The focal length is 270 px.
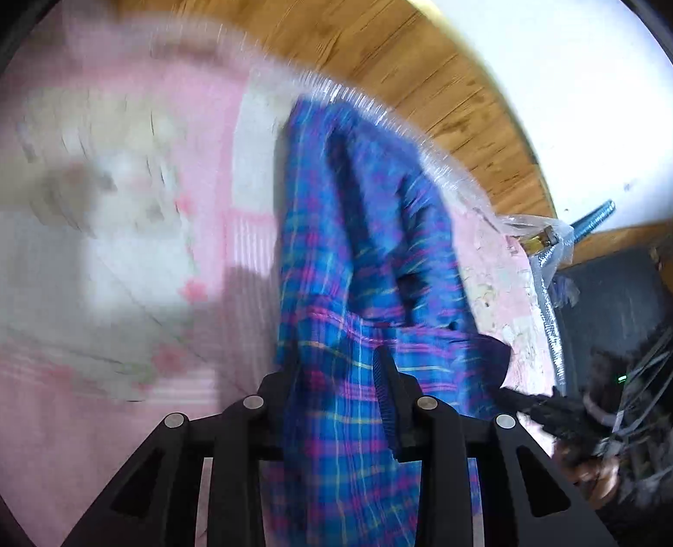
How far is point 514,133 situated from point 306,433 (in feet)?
2.001

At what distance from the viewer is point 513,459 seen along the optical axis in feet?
0.151

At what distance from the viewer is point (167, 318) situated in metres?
0.124

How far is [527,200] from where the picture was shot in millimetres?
610

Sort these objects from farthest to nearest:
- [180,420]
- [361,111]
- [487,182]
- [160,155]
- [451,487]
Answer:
[487,182]
[361,111]
[160,155]
[180,420]
[451,487]

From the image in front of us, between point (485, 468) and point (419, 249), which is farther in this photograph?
point (419, 249)

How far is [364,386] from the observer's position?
0.498 ft

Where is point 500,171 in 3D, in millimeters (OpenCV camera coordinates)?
(384, -244, 508)

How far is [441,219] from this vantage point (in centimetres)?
31.4

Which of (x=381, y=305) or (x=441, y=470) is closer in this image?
(x=441, y=470)

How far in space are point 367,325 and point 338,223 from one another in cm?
8.6

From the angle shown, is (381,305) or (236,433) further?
(381,305)

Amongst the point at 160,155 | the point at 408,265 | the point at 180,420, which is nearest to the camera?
the point at 180,420

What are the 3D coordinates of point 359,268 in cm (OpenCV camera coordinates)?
(1.8, -0.4, 20.9)

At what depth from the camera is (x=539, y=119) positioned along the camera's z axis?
0.360 meters

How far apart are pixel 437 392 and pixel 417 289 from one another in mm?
86

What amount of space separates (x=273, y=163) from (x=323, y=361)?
0.563 feet

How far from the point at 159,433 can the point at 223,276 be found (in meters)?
0.109

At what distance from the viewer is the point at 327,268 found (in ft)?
0.587

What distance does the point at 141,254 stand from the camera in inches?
4.93

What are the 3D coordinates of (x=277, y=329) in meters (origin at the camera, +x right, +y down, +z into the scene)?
(-0.037, 0.035, 0.162)

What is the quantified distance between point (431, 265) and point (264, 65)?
1.038 ft

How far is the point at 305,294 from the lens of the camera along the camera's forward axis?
0.532 ft
